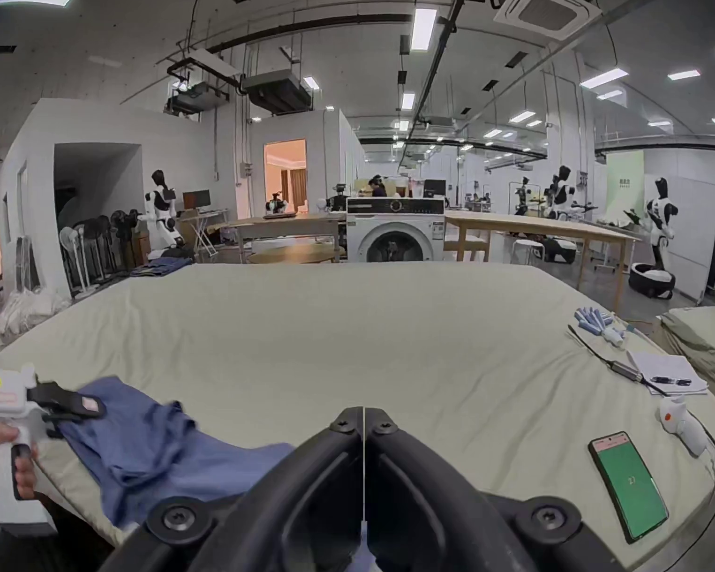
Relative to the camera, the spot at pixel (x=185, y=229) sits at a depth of 4.21 m.
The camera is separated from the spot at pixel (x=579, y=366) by 0.37 m.
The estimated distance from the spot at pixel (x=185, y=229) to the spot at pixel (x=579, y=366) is 5.40 m.
